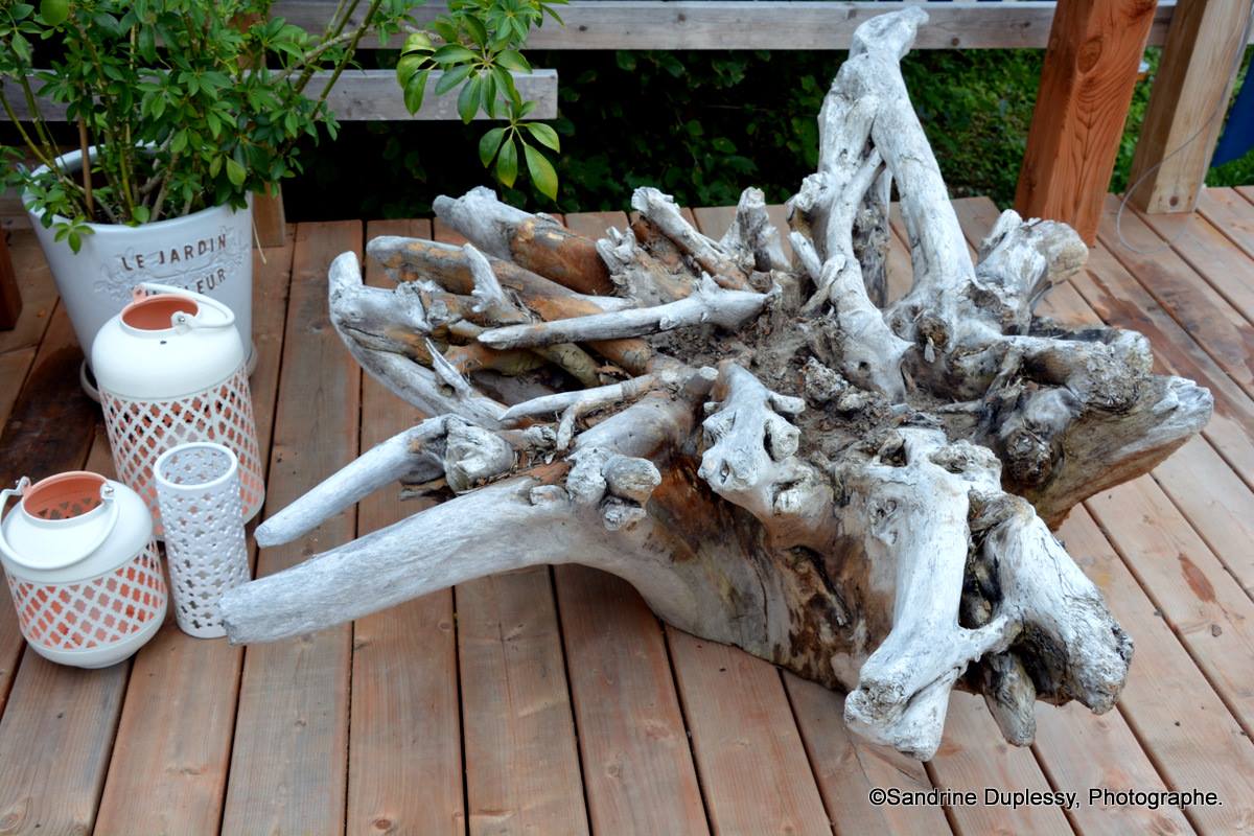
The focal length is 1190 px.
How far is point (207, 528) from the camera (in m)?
1.984
